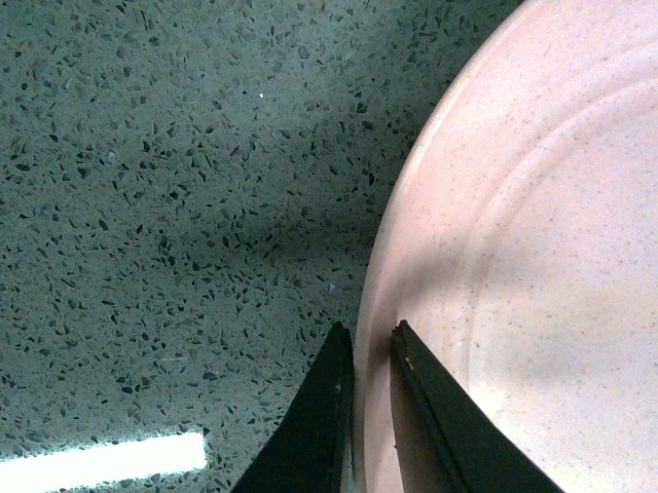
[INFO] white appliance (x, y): White appliance not found.
[INFO] the spot at pixel [540, 216] z-depth: 4.5 inches.
[INFO] the pink plate at pixel [535, 257] distance to camera: 4.5 inches.
